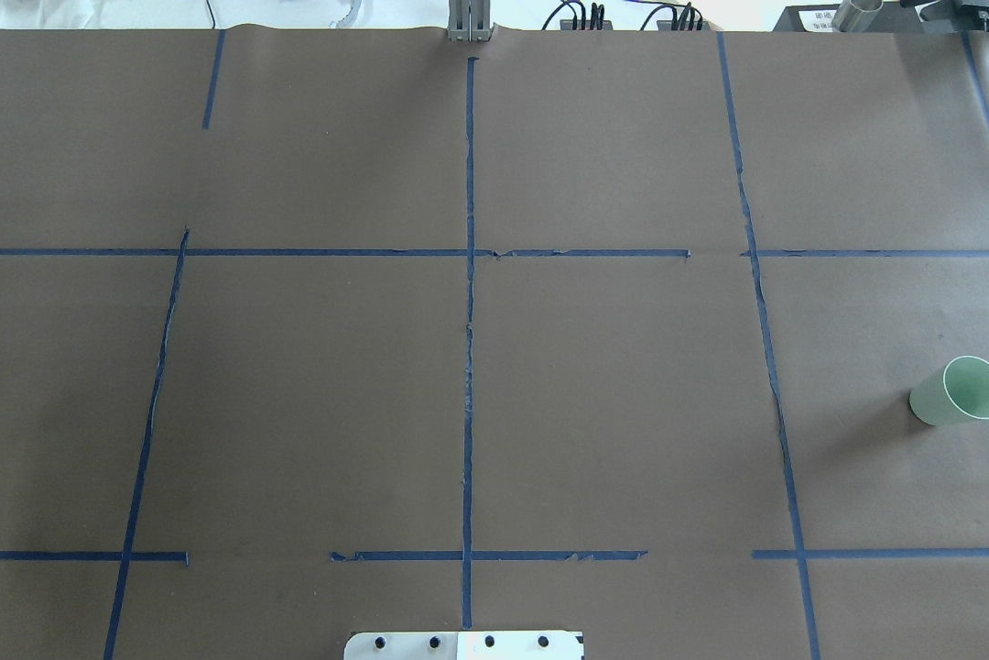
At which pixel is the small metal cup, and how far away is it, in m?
(853, 16), 1.076 m
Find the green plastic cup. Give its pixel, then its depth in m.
(967, 388), 0.796 m
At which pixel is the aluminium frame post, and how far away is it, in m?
(468, 20), 0.990 m
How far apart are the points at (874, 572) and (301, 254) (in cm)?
82.7
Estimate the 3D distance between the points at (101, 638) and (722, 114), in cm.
107.6
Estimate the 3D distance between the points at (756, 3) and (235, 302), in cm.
107.8
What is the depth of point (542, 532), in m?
0.77
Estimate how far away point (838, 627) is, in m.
0.73
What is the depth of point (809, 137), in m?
0.97
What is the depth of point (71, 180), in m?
0.94
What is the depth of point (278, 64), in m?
1.02
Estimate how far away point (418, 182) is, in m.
0.94
